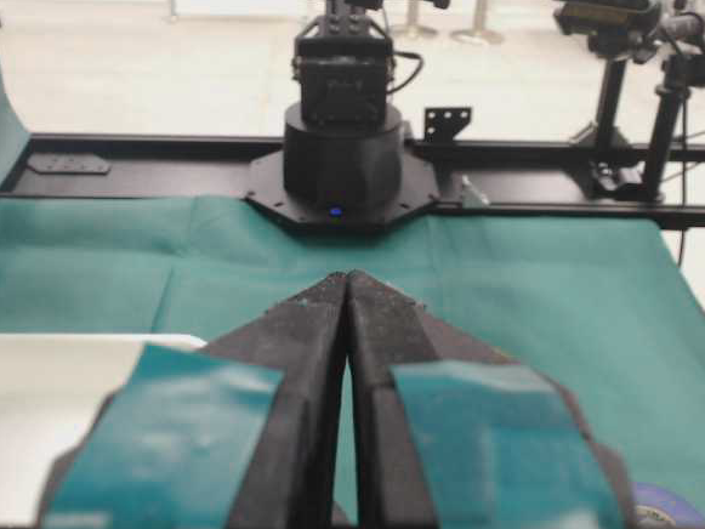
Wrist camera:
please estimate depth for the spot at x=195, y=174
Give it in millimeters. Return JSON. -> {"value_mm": 897}
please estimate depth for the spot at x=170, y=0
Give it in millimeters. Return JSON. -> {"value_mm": 4439}
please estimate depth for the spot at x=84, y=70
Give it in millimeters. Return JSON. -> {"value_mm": 3755}
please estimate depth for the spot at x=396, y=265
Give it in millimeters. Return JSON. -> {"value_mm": 727}
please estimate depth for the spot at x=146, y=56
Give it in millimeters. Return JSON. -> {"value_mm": 3984}
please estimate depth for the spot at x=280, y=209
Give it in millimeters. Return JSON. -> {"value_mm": 773}
